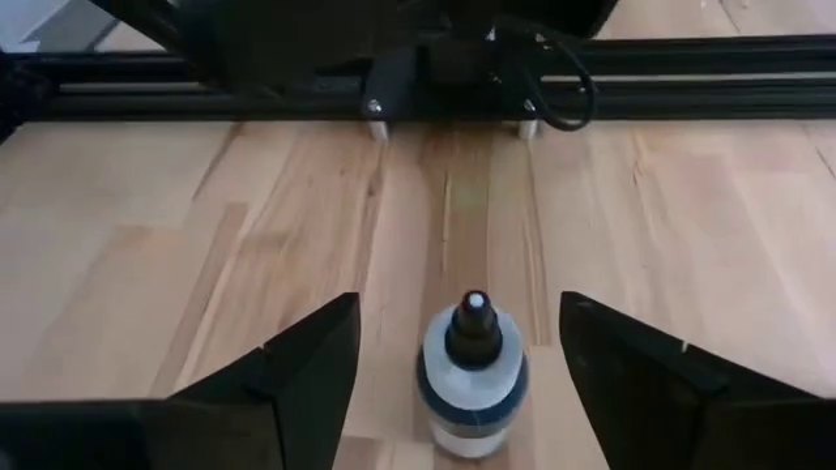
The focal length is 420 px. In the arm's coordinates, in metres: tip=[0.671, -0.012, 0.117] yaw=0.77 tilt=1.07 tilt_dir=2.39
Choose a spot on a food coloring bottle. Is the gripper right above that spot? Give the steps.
Food coloring bottle: pixel (472, 379)
Spot straight below the gripper: (465, 308)
Offset right in the image: about 0.001 m
Offset up in the image: about -0.013 m
Image right, in the arm's axes = (cos(yaw), sin(yaw)) = (cos(0.77), sin(0.77)) = (0.718, 0.696)
Image up, in the arm's axes = (-sin(yaw), cos(yaw)) = (-0.696, 0.718)
Move = offset right * image right + offset up * image up = 0.001 * (0.718, 0.696) + (-0.013) * (-0.696, 0.718) = (0.010, -0.009) m
Goal = tip + move = (0.671, -0.012) + (0.010, -0.009) = (0.681, -0.021) m
Distance to move = sqrt(0.010^2 + (-0.009)^2) = 0.013 m
Lined up (within 0.02 m)? 0.013 < 0.02, so yes
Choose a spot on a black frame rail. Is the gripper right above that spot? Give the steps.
Black frame rail: pixel (653, 78)
Spot straight below the gripper: (465, 308)
Offset right in the image: about 0.160 m
Offset up in the image: about 0.248 m
Image right, in the arm's axes = (cos(yaw), sin(yaw)) = (cos(0.77), sin(0.77)) = (0.718, 0.696)
Image up, in the arm's axes = (-sin(yaw), cos(yaw)) = (-0.696, 0.718)
Move = offset right * image right + offset up * image up = 0.160 * (0.718, 0.696) + 0.248 * (-0.696, 0.718) = (-0.058, 0.289) m
Goal = tip + move = (0.671, -0.012) + (-0.058, 0.289) = (0.613, 0.277) m
Distance to move = sqrt((-0.058)^2 + 0.289^2) = 0.295 m
Lined up (within 0.02 m)? 0.295 >= 0.02, so no
